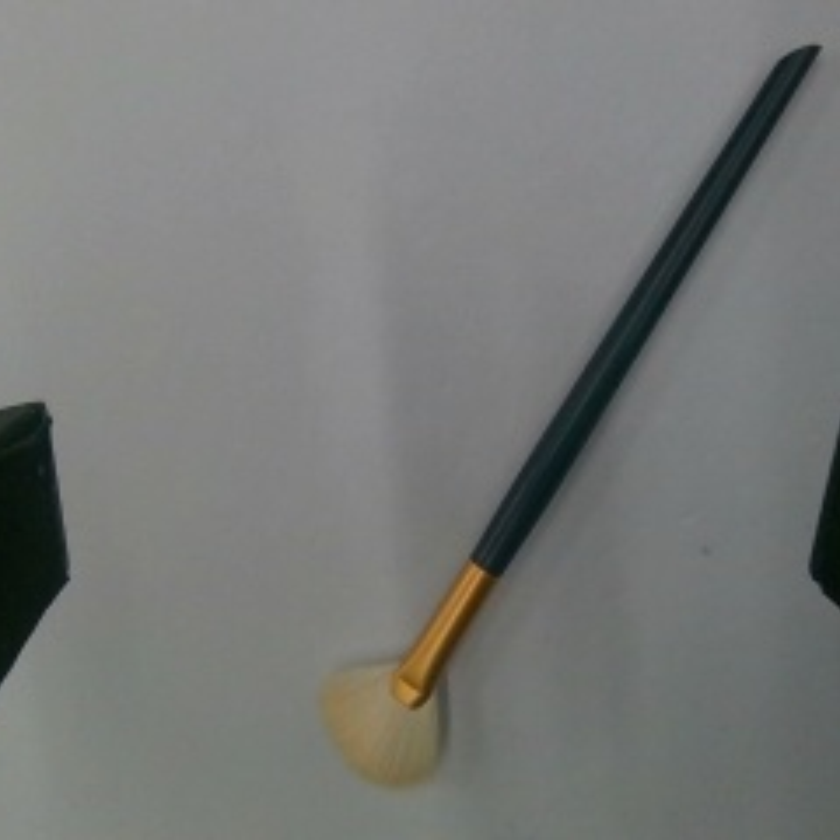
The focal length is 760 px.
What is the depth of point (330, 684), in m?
0.182
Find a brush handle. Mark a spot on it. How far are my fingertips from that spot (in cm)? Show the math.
Where the fingertips would meet: at (424, 433), depth ≈ 11.2 cm
Brush handle: at (554, 453), depth ≈ 15.2 cm
Forward = object depth - fingertip depth = 15.2 - 11.2 = 4.0 cm
Right of the fingertips ≈ 3.0 cm
Down from the fingertips ≈ 0.5 cm
Total distance = √(forward² + right² + down²) = √(4.0² + 3.0² + 0.5²) = 5.0 cm
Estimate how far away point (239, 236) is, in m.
0.173
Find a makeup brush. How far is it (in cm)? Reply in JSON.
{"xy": [379, 708], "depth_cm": 17.2}
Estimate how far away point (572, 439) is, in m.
0.151
